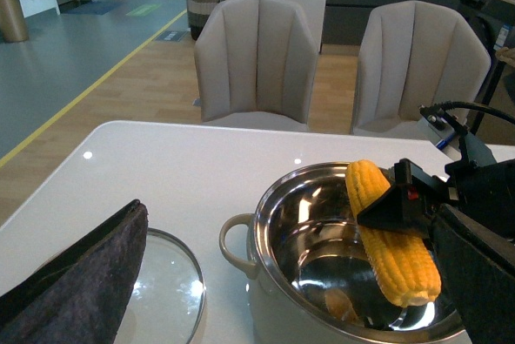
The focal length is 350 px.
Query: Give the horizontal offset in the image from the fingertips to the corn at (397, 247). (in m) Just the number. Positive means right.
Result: 0.105
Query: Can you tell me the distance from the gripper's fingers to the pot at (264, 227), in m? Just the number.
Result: 0.284
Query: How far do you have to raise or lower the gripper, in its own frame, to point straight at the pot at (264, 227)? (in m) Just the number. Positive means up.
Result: -0.200
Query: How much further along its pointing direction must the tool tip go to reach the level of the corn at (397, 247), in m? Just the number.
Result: 0.121
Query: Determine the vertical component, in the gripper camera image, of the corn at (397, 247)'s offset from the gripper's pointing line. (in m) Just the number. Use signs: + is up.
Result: -0.145
